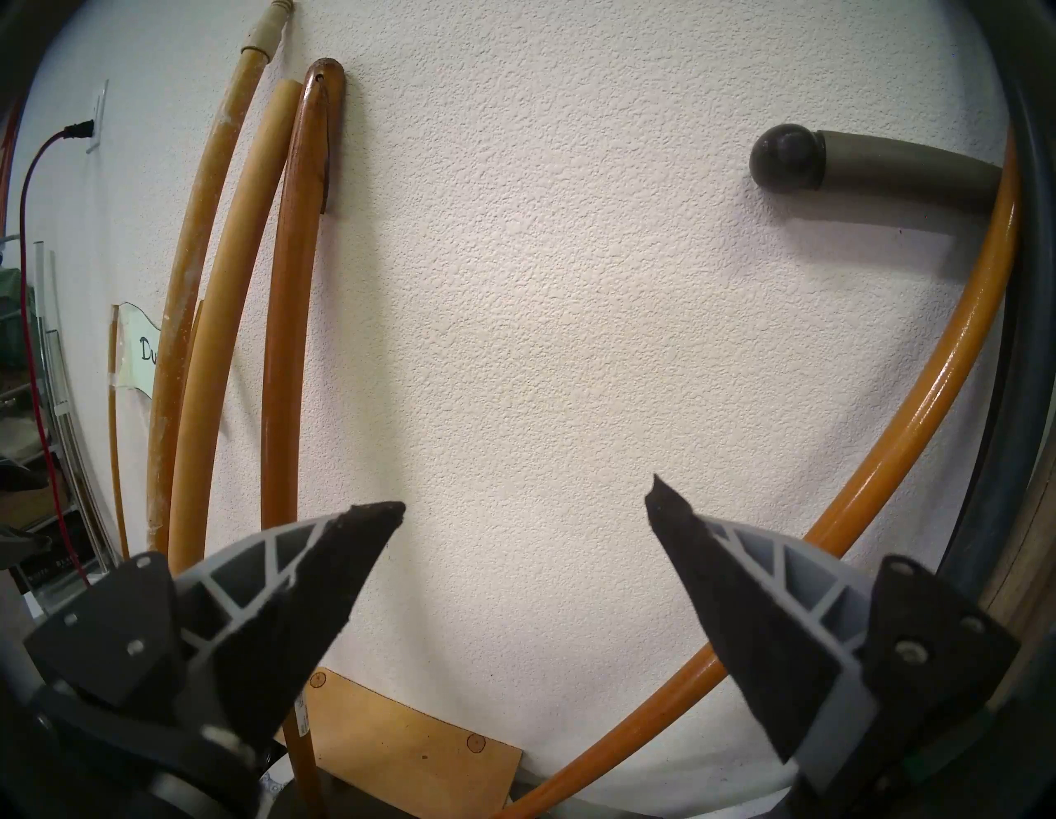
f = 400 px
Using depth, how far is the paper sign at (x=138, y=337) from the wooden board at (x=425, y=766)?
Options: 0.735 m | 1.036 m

0.735 m

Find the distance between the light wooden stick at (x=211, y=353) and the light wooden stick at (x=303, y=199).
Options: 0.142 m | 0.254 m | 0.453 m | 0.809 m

0.142 m

